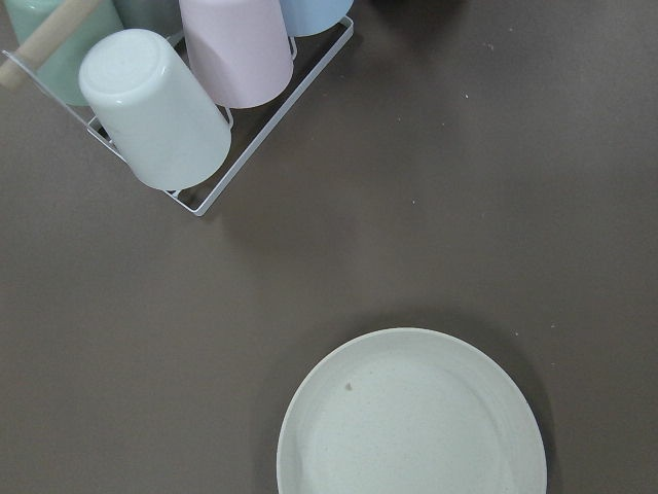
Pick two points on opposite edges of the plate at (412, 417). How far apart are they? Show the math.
Real span ≈ 18.6 cm
Opposite edges: (287, 410), (531, 410)
Span in the image = 531 - 287 = 244 px
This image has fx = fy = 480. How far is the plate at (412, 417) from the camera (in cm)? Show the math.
Distance from the camera = focal length × real span / span in the image = 480 × 18.6 / 244 = 36.6 cm
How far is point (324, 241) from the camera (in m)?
0.415
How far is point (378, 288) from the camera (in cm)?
40.6
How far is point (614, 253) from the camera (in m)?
0.403
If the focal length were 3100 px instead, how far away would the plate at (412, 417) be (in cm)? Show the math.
Distance from the camera = focal length × real span / span in the image = 3100 × 18.6 / 244 = 236.3 cm
